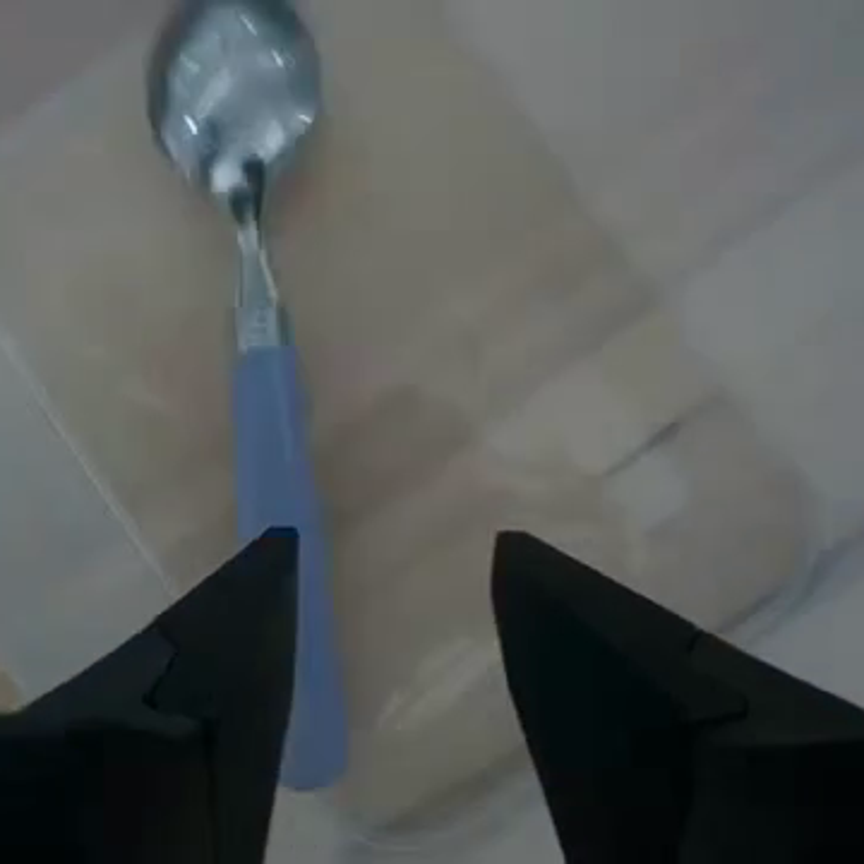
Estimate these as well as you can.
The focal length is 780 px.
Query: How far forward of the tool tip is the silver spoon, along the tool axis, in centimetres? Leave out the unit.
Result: 6.9
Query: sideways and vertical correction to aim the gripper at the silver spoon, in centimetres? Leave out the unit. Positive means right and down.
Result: (-3.1, -6.6)
